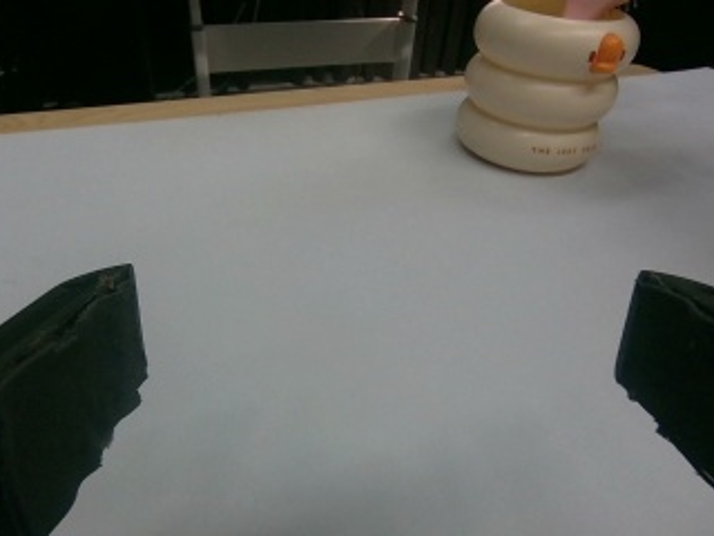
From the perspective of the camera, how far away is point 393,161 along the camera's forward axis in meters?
0.346

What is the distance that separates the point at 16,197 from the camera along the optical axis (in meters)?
0.276

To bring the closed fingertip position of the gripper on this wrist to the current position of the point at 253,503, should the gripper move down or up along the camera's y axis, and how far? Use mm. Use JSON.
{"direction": "down", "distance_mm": 67}

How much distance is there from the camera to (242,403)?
0.180 m

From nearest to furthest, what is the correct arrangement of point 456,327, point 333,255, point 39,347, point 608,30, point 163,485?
point 39,347 < point 163,485 < point 456,327 < point 333,255 < point 608,30

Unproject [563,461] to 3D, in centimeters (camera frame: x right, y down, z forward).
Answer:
(7.3, 6.8, 17.4)

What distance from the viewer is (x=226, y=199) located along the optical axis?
29.1 centimetres

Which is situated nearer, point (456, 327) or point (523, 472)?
point (523, 472)

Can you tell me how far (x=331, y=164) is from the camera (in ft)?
1.106

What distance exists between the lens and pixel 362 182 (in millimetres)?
320

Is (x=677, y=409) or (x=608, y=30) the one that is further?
(x=608, y=30)

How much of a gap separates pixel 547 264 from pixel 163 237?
207 mm

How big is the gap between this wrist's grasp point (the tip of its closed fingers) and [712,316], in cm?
6.3

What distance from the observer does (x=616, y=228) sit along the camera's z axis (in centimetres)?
29.9

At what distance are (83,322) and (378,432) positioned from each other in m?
0.128

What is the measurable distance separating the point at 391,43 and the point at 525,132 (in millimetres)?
1622

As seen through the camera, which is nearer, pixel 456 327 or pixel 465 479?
pixel 465 479

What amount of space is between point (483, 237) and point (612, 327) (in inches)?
3.23

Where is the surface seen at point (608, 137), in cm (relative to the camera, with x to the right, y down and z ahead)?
(20.9, -10.9, 41.2)

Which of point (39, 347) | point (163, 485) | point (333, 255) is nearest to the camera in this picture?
point (39, 347)

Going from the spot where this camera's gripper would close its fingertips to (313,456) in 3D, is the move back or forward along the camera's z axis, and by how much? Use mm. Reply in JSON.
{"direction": "forward", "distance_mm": 53}

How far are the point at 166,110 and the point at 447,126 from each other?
10.13 inches

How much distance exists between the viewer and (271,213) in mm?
283

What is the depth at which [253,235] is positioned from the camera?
0.264m

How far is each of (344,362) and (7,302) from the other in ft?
0.505

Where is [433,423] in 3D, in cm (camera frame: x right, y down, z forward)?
(2.8, 5.8, 18.1)

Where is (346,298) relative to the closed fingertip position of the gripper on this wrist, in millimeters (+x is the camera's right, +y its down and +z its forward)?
(-9, 7, 117)
